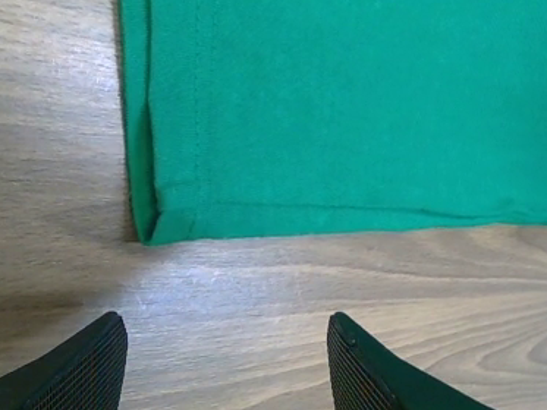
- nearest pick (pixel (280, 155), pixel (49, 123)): pixel (49, 123)
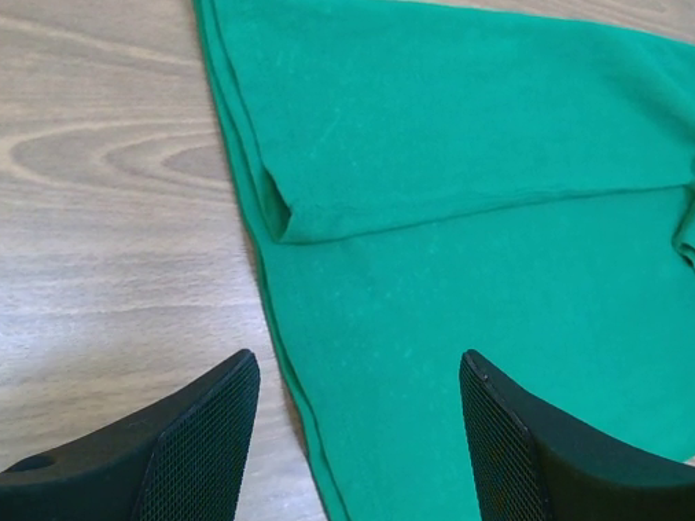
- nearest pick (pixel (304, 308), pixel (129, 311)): pixel (129, 311)
